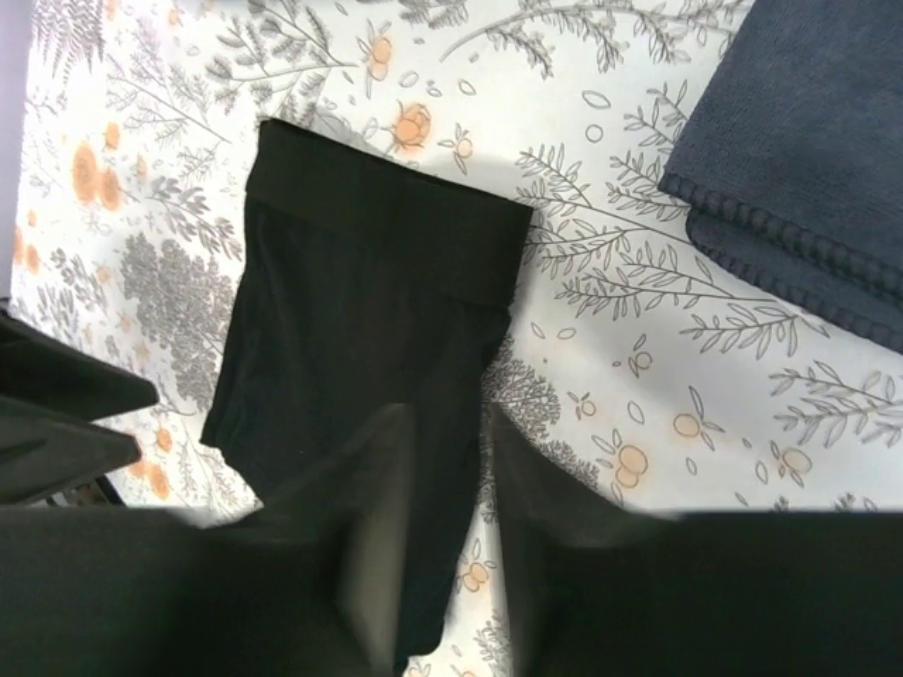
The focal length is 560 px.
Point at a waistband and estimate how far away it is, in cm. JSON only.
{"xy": [453, 236], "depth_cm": 20.8}
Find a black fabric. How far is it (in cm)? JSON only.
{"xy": [377, 285], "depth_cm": 24.4}
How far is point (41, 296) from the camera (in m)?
0.505
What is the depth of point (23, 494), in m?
0.230
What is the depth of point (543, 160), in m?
0.208
